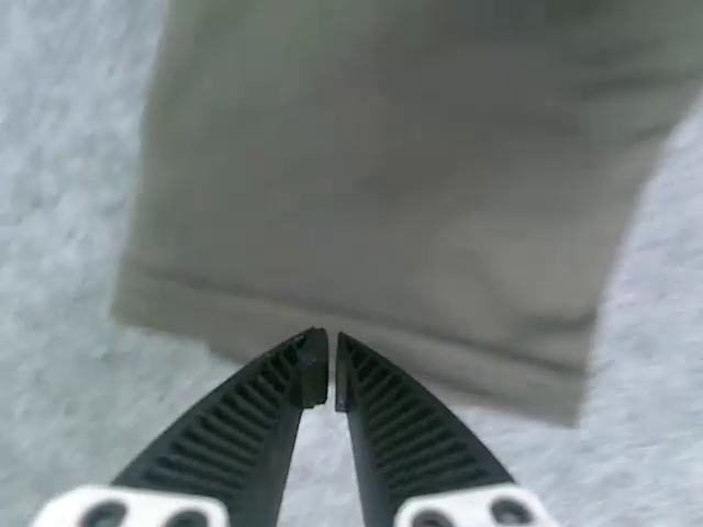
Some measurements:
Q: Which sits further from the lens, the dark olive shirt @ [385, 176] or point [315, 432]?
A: Point [315, 432]
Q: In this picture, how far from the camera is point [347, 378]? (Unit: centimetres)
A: 11.9cm
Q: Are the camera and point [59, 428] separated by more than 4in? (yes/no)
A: Yes
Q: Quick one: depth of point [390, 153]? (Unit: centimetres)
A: 15.0cm
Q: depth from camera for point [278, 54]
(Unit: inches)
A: 5.5in
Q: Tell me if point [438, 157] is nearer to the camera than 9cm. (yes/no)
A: No
